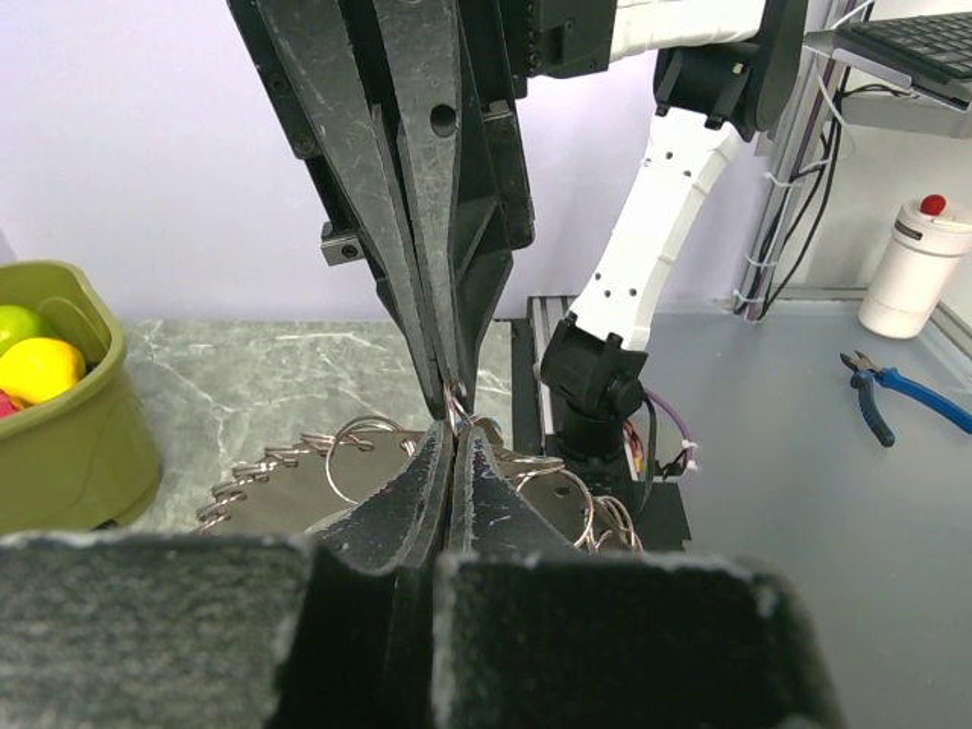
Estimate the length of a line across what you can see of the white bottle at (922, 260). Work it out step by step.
True size ≈ 17.2 cm
Endpoints: (892, 337), (946, 202)
Size in pixels = √((946 - 892)² + (337 - 202)²) = 145 px
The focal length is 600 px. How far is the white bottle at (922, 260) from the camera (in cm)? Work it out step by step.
Distance = focal length · true size / size in pixels = 600 · 17.2 / 145 = 71.2 cm
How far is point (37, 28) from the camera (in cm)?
64.2
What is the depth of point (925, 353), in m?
0.742
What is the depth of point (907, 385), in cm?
67.0
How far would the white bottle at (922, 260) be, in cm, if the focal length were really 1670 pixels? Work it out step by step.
Distance = focal length · true size / size in pixels = 1670 · 17.2 / 145 = 198.1 cm
